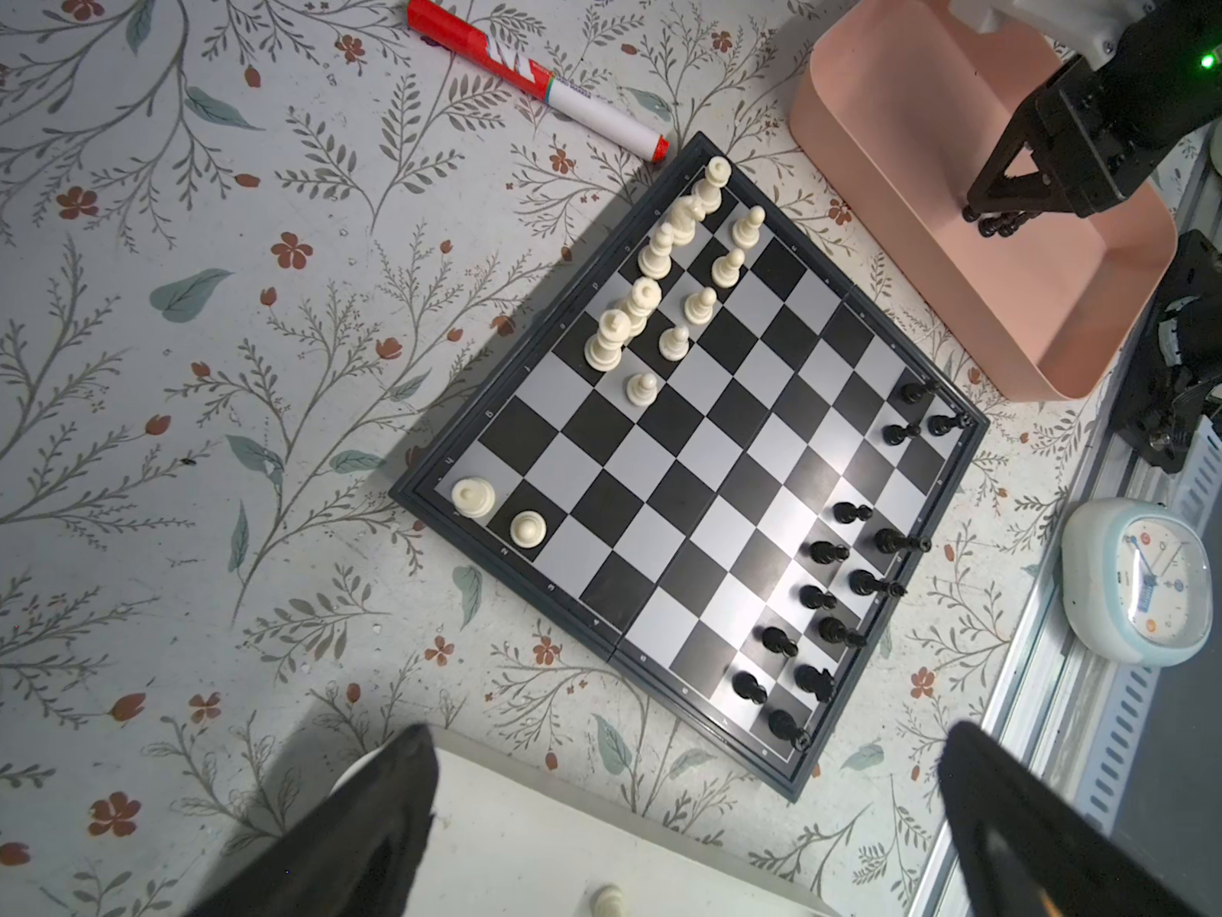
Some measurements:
What distance is the board at column 684, row 494 from the camera at, in inches? A rough figure will do. ~11 in.
What distance is the pink tray at column 913, row 87 from the camera at, in inches? A rough figure will do. ~15 in.
What distance is the clock at column 1138, row 571 from the camera at, in inches? A rough figure will do. ~14 in.
What distance is the black chessman at column 827, row 552 from the camera at, in inches? A rough figure will do. ~11 in.
What distance is the marker at column 501, row 59 from the camera at, in inches? A rough figure will do. ~11 in.
Could you tell me the width of the clock at column 1138, row 571, in inches? A rough figure will do. ~4 in.
